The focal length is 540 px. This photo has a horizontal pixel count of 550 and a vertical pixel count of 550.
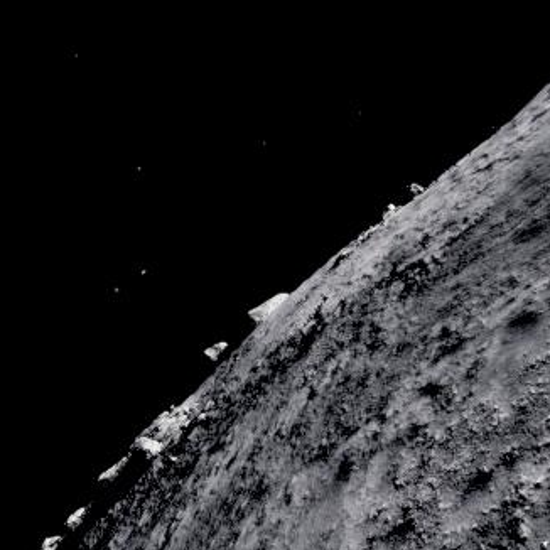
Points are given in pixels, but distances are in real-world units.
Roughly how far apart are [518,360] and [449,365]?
8.77ft

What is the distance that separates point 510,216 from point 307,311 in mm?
26192

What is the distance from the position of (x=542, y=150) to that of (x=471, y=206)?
3263 millimetres

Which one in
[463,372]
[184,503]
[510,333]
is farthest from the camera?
[184,503]

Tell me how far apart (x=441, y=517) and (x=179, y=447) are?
36.7 meters

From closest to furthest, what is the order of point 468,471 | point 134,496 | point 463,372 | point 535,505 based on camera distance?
point 535,505, point 468,471, point 463,372, point 134,496

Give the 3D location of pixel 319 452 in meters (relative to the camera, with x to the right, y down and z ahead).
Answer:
(1.05, 3.72, 12.05)

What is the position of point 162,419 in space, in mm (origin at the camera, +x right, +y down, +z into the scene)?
(-8784, 11505, 48070)

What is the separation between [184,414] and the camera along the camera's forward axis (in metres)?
46.3

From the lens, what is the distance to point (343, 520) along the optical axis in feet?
25.6

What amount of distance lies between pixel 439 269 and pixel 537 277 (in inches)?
277

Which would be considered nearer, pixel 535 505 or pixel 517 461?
pixel 535 505

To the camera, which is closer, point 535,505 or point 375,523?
point 535,505

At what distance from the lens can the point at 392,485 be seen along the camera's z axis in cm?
723

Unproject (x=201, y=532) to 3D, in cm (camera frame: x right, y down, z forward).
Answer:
(-176, 661, 1552)

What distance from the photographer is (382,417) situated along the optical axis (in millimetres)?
10014

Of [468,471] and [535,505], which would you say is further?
[468,471]

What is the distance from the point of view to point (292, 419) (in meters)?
16.7

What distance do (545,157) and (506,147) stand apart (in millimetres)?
7640

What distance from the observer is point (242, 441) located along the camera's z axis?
2172 centimetres

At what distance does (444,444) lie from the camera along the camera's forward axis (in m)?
6.64

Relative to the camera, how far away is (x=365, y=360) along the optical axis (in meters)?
14.8

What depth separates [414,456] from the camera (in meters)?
7.31
